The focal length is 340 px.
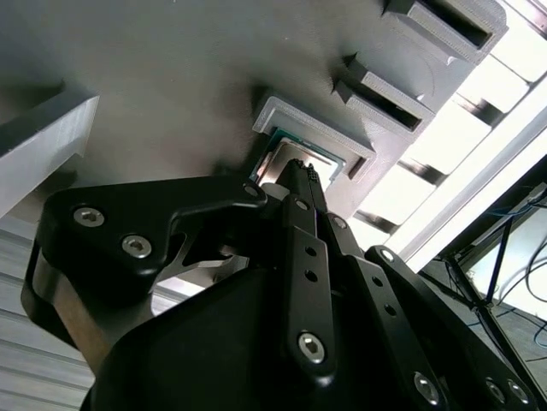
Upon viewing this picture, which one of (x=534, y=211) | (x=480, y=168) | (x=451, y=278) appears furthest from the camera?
(x=451, y=278)

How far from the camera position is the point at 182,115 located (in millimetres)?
159

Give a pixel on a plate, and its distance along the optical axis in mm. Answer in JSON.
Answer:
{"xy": [171, 85], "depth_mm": 151}

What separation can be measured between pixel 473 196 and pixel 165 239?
18.2 centimetres

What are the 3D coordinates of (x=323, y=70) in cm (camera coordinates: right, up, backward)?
(2.2, 5.8, -14.8)

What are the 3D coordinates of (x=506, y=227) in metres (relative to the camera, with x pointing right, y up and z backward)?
(0.733, -0.074, -1.050)

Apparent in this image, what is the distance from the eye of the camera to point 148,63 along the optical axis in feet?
0.478

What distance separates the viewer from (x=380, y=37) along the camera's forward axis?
0.140 m

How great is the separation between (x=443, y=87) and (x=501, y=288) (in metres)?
1.409

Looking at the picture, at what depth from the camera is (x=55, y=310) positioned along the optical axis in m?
0.080

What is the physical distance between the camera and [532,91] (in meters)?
0.161

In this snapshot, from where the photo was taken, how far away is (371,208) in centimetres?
19.7

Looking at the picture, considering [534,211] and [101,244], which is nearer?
[101,244]

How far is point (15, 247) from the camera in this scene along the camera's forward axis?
21.3 centimetres

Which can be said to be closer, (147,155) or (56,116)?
(56,116)

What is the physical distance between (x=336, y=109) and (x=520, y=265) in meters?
1.365

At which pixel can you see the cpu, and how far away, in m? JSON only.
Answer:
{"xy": [285, 155], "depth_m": 0.157}

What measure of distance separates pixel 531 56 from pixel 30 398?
0.458 metres

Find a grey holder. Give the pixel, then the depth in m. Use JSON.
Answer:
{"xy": [309, 121], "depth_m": 0.149}

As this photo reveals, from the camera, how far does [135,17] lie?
136 millimetres
